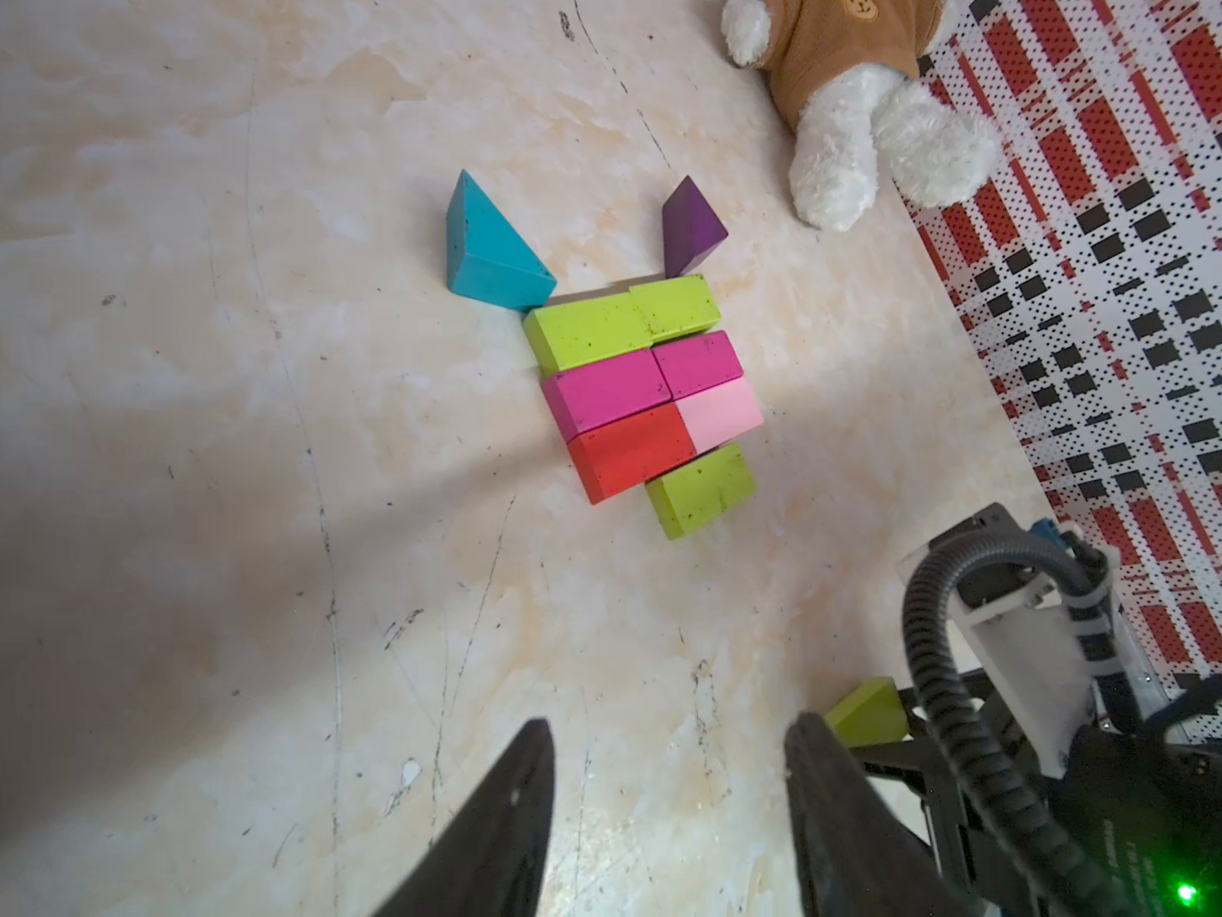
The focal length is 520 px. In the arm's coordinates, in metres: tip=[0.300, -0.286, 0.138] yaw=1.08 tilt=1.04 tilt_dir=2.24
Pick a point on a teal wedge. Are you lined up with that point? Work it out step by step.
Teal wedge: pixel (489, 247)
Spot straight below the gripper: (479, 731)
Error right in the picture ~ -0.033 m
Error up in the picture ~ 0.170 m
Picture right, in the arm's axes = (cos(yaw), sin(yaw)) = (cos(1.08), sin(1.08)) = (0.471, 0.882)
Picture up, in the arm's axes = (-sin(yaw), cos(yaw)) = (-0.882, 0.471)
Move = error right * picture right + error up * picture up = -0.033 * (0.471, 0.882) + 0.170 * (-0.882, 0.471) = (-0.165, 0.051) m
Goal = tip + move = (0.300, -0.286) + (-0.165, 0.051) = (0.135, -0.235) m
Length of the move = sqrt((-0.165)**2 + 0.051**2) = 0.173 m
Lined up (within 0.02 m)? 0.173 >= 0.02, so no
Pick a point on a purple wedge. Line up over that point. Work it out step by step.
Purple wedge: pixel (691, 227)
Spot straight below the gripper: (479, 731)
Error right in the picture ~ 0.073 m
Error up in the picture ~ 0.247 m
Picture right, in the arm's axes = (cos(yaw), sin(yaw)) = (cos(1.08), sin(1.08)) = (0.471, 0.882)
Picture up, in the arm's axes = (-sin(yaw), cos(yaw)) = (-0.882, 0.471)
Move = error right * picture right + error up * picture up = 0.073 * (0.471, 0.882) + 0.247 * (-0.882, 0.471) = (-0.183, 0.181) m
Goal = tip + move = (0.300, -0.286) + (-0.183, 0.181) = (0.117, -0.105) m
Length of the move = sqrt((-0.183)**2 + 0.181**2) = 0.257 m
Lined up to begin with (within 0.02 m)? 0.257 >= 0.02, so no
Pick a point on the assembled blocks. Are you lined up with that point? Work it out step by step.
Assembled blocks: pixel (644, 397)
Spot straight below the gripper: (479, 731)
Error right in the picture ~ 0.054 m
Error up in the picture ~ 0.140 m
Picture right, in the arm's axes = (cos(yaw), sin(yaw)) = (cos(1.08), sin(1.08)) = (0.471, 0.882)
Picture up, in the arm's axes = (-sin(yaw), cos(yaw)) = (-0.882, 0.471)
Move = error right * picture right + error up * picture up = 0.054 * (0.471, 0.882) + 0.140 * (-0.882, 0.471) = (-0.098, 0.114) m
Goal = tip + move = (0.300, -0.286) + (-0.098, 0.114) = (0.202, -0.172) m
Length of the move = sqrt((-0.098)**2 + 0.114**2) = 0.150 m
Lined up (within 0.02 m)? 0.150 >= 0.02, so no
